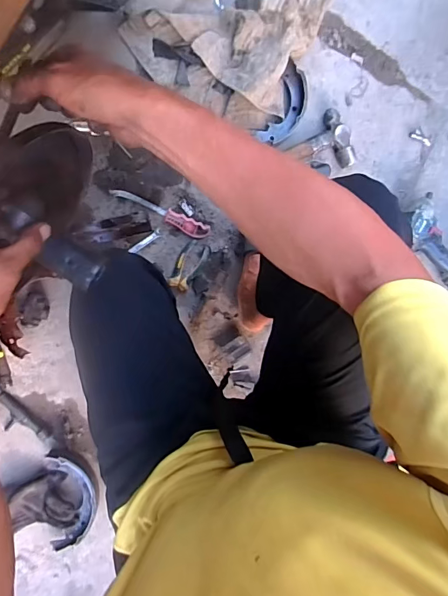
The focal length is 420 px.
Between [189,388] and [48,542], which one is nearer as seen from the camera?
[189,388]

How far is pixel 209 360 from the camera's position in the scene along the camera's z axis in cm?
90.9

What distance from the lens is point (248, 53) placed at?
836 mm

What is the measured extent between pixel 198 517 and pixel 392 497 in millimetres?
199

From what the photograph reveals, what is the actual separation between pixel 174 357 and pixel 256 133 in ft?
1.612

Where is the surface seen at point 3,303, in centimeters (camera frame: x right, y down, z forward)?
(-18.6, 0.5, 35.6)

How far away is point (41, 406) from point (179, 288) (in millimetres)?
374

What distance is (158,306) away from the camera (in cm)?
67.1

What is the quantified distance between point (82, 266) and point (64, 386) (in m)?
0.531

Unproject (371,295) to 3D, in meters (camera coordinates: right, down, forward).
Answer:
(0.118, -0.002, 0.336)

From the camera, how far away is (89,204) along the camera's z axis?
0.852 metres

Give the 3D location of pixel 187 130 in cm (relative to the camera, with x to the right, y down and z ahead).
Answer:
(-3.1, -14.0, 35.1)

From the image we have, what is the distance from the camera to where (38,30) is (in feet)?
2.433

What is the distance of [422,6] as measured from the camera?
944 mm

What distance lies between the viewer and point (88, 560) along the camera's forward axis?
35.62 inches

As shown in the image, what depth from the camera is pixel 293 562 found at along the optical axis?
10.35 inches

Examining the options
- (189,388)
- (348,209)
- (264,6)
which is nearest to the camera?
(348,209)

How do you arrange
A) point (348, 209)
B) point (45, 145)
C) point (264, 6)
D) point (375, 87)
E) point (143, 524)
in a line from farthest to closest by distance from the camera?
1. point (375, 87)
2. point (264, 6)
3. point (143, 524)
4. point (45, 145)
5. point (348, 209)

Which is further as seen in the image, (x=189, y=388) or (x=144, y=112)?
(x=189, y=388)

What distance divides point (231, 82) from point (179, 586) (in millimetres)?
846

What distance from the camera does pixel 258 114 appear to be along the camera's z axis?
0.860 m

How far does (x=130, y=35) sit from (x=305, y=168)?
686mm
